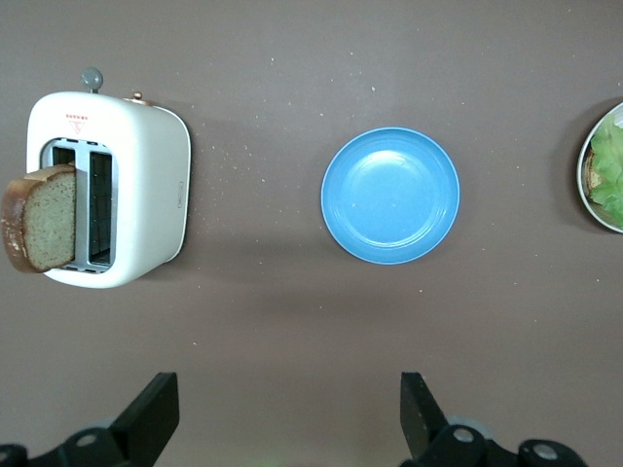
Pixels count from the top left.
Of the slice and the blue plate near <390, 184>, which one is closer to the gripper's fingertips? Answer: slice
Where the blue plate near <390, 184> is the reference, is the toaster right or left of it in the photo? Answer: left
